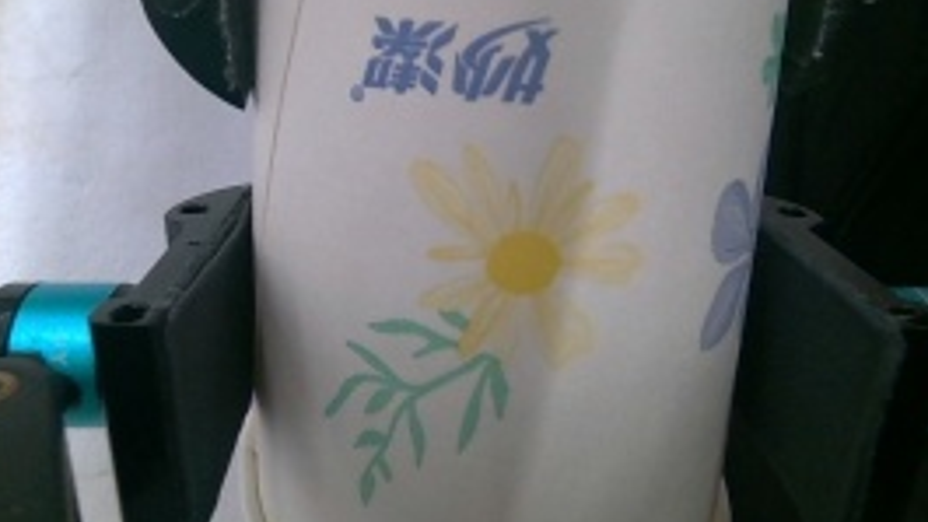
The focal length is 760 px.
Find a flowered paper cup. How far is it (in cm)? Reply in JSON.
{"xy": [516, 246], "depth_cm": 6.1}
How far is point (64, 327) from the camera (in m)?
0.07
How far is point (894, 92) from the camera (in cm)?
27.9
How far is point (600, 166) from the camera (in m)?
0.06
